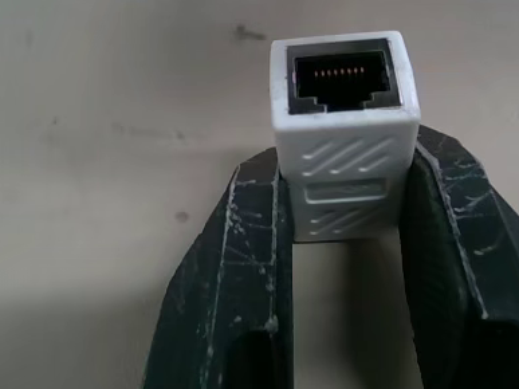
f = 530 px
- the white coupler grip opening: 2 cm.
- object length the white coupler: 3 cm.
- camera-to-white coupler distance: 7 cm.
